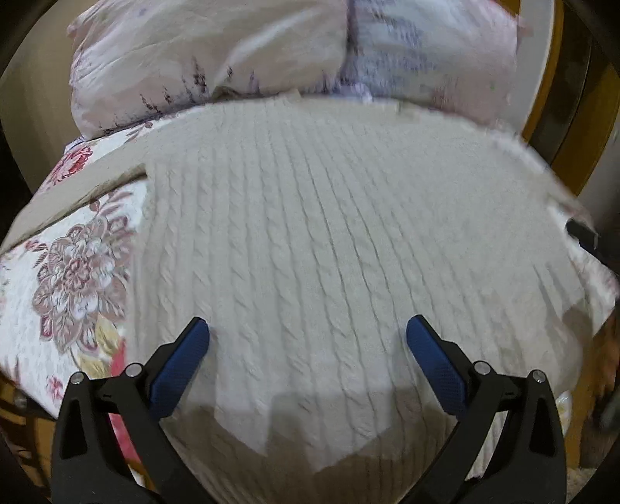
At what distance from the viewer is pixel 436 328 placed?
4.55 inches

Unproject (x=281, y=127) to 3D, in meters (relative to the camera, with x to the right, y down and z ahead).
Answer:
(-0.031, -0.145, 0.246)

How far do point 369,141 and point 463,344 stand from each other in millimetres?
220

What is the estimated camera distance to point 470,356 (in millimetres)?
104

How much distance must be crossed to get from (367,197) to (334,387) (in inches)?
5.28

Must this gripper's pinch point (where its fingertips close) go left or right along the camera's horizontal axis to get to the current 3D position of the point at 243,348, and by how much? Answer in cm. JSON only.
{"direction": "left", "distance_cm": 3.2}

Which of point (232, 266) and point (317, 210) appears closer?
point (232, 266)

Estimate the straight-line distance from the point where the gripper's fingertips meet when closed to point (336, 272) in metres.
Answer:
0.029

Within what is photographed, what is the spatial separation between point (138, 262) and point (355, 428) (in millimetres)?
152

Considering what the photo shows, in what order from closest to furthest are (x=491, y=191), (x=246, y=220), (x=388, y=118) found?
1. (x=246, y=220)
2. (x=491, y=191)
3. (x=388, y=118)

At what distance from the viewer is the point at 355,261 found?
0.140 m

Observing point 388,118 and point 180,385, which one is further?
point 388,118

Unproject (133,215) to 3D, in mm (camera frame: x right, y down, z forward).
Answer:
(-148, -32, 159)

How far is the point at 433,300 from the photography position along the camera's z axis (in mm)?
126

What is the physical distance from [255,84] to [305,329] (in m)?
0.367

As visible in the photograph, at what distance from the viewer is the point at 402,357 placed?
107mm

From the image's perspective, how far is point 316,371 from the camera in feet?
0.339

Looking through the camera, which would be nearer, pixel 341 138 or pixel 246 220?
pixel 246 220

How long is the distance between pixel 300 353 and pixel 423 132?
1.073 feet

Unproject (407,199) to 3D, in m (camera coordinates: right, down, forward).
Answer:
(0.080, -0.044, 0.180)

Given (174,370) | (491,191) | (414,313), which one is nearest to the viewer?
(174,370)

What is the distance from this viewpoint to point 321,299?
0.125 meters

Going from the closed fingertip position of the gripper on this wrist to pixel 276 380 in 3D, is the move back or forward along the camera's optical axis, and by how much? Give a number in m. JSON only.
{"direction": "back", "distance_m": 0.031}

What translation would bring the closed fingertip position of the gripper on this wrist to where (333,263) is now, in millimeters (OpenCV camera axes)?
(15, -29, 8)

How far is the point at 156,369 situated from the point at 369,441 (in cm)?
9.6

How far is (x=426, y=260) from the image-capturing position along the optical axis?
14.3cm

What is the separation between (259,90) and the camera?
0.310 metres
